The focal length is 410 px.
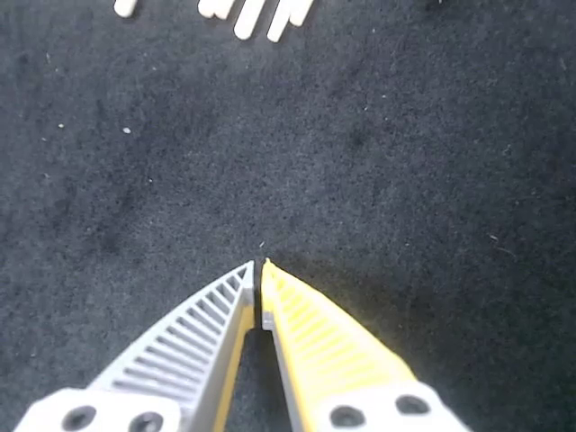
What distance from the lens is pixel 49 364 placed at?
140mm

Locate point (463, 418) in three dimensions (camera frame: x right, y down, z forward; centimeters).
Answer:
(5.4, 6.0, 11.9)

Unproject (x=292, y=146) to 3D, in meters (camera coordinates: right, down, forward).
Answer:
(0.005, -0.022, 0.137)

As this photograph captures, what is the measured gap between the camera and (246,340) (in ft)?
0.420

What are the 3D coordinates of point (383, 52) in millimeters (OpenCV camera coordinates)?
(35, -52, 137)

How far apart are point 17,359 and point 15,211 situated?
0.051m

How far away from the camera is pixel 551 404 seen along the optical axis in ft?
0.396

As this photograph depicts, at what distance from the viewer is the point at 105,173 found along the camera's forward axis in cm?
14.2

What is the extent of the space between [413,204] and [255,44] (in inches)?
3.00

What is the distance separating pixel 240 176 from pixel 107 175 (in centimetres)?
4.7

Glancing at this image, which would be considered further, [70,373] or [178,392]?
[70,373]

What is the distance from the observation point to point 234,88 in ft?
0.461

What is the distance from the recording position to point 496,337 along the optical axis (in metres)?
0.126

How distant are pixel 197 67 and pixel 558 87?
118mm

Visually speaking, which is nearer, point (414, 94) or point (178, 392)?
point (178, 392)

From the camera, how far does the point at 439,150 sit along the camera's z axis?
0.132 m

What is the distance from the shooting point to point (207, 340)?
9.5cm

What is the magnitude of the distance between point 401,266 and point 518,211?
4.0cm

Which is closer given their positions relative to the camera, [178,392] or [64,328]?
[178,392]

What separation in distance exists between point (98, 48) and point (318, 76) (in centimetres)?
7.9

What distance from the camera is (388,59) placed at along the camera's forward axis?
0.447 feet
